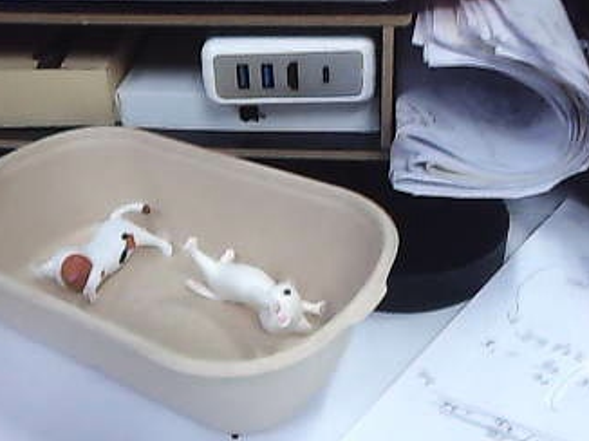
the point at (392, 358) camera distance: 32.9 cm
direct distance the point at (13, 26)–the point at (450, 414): 28.8 cm
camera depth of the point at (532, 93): 36.2 cm
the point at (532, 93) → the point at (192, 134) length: 15.9 cm
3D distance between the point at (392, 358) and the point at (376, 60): 13.0 cm
